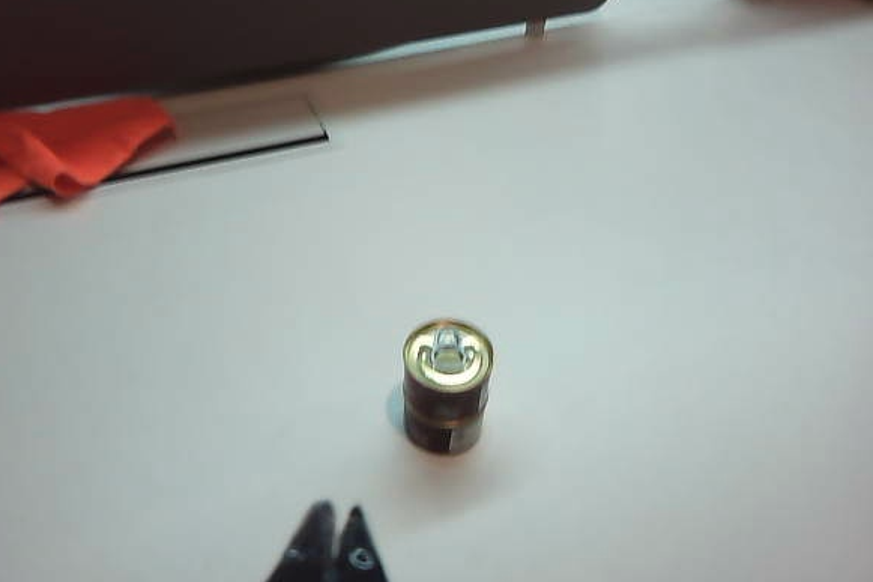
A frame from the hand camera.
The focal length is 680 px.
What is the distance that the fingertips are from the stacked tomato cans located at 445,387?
0.299m from the fingertips.

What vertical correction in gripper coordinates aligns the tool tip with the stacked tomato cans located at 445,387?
It's 0.174m down.

